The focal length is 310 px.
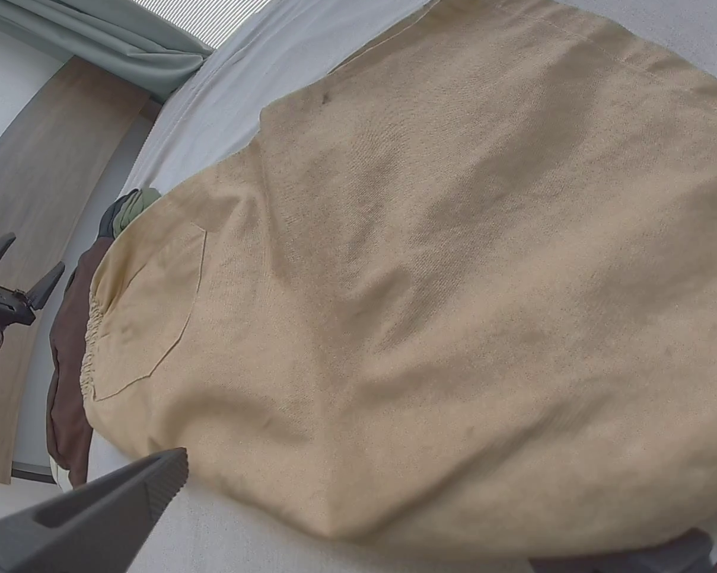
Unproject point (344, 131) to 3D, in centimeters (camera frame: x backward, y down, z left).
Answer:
(-16.0, -8.6, 0.7)

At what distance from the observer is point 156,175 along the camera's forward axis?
1.673 ft

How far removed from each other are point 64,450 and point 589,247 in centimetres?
62.9

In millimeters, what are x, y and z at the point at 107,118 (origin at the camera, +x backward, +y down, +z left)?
(-856, -656, 935)

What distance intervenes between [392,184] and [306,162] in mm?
58

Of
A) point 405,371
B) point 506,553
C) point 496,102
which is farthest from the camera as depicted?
point 496,102

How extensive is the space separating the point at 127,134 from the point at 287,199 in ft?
4.155

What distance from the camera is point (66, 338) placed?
34.7 centimetres

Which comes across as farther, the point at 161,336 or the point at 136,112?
the point at 136,112

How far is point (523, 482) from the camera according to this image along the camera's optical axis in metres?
0.064

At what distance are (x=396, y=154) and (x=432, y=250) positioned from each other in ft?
0.186

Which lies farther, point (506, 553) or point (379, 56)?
point (379, 56)

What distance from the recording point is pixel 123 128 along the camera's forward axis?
910mm

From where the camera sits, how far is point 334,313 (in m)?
0.120

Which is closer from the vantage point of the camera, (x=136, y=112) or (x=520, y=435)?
(x=520, y=435)

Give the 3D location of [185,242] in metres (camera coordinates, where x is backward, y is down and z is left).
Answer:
(-0.208, -0.034, 0.129)

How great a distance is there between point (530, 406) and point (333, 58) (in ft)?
0.910

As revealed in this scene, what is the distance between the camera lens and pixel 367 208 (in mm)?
132

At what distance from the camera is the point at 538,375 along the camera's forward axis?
0.079 metres

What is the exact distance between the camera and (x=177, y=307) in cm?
17.9

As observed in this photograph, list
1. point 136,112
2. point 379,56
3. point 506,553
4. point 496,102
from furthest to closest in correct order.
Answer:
point 136,112 > point 379,56 > point 496,102 > point 506,553

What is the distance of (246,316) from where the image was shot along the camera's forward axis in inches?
5.29

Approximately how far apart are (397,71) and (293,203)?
0.100 m
